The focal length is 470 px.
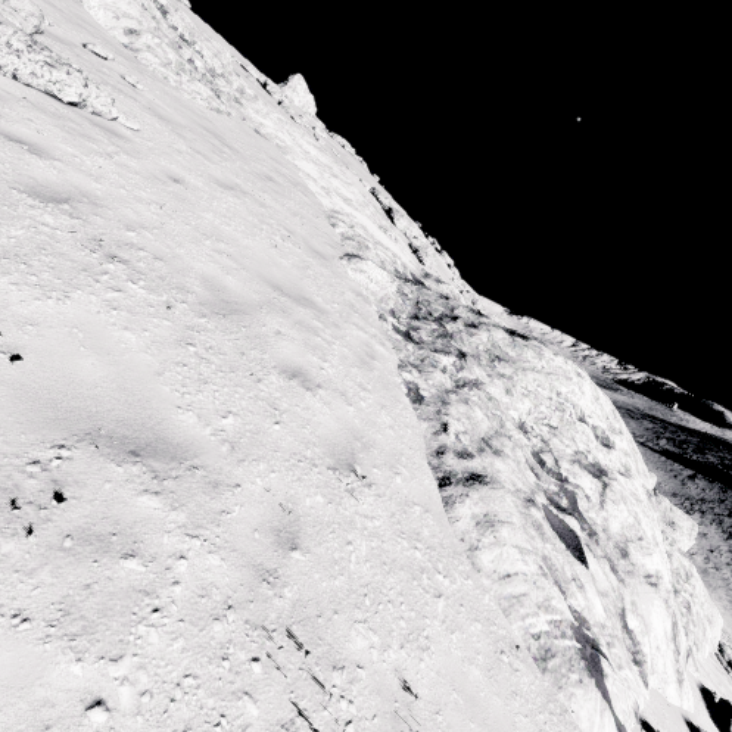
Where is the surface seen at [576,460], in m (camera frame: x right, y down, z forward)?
(3.98, 1.75, 9.29)

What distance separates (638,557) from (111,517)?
342 inches

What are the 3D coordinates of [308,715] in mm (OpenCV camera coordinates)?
(-366, 2148, 3080)

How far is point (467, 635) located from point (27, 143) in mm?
7292

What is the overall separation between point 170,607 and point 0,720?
2.93 feet

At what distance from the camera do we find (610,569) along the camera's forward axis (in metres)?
8.03

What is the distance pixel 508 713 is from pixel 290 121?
2213cm

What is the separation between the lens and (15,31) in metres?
6.30

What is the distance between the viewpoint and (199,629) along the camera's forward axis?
9.52 ft

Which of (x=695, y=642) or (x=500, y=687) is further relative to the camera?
(x=695, y=642)

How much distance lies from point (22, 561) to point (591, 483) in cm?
883

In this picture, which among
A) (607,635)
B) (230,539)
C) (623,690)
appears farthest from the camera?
(607,635)

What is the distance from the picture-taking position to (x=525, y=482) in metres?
7.70

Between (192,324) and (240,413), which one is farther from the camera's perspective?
(192,324)

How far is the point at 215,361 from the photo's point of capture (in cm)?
471

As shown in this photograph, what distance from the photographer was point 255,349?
211 inches

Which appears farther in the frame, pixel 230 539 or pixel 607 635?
pixel 607 635

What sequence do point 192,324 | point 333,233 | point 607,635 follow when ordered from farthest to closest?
point 333,233, point 607,635, point 192,324

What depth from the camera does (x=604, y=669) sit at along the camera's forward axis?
5848 mm

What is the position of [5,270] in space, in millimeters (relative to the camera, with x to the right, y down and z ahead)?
(-2998, -803, 3747)

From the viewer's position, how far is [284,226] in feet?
30.8

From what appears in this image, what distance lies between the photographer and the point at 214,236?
6884mm

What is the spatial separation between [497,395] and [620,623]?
388 centimetres
